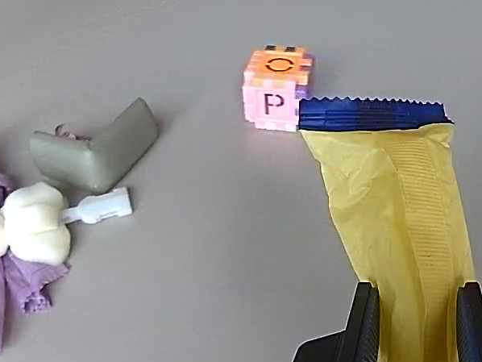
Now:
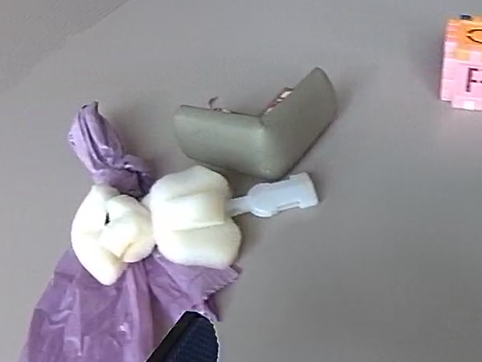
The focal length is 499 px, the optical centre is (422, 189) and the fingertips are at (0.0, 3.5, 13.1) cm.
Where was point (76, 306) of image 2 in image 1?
out of view
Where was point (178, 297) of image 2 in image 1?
[23, 286]
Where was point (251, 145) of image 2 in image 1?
[82, 165]
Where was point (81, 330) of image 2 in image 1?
out of view
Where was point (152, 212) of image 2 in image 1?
[6, 219]
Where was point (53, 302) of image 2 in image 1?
out of view
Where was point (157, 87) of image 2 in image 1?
[32, 112]
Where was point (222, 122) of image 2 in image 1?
[62, 146]
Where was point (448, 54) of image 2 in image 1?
[247, 82]
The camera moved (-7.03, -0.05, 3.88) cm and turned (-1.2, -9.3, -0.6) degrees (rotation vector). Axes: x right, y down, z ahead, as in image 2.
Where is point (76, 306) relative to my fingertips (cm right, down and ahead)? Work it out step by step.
In image 1: out of view, so can't triangulate
Estimated depth ~ 16.6 cm
Right of the camera ~ -14.4 cm
Down from the camera ~ 4.9 cm
From the fingertips = (right, down, depth) - fingertips = (-14.4, 4.9, 16.6) - (0.0, 3.5, 13.1) = (-14.4, 1.4, 3.5) cm
Between the fingers? no
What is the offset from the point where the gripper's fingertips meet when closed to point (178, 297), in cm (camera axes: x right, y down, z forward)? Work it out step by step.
In image 1: (23, 286)
Lens distortion: too large to triangulate
Estimated depth ~ 18.0 cm
Right of the camera ~ -9.8 cm
Down from the camera ~ 4.3 cm
From the fingertips = (right, down, depth) - fingertips = (-9.8, 4.3, 18.0) - (0.0, 3.5, 13.1) = (-9.8, 0.8, 4.9) cm
Between the fingers? no
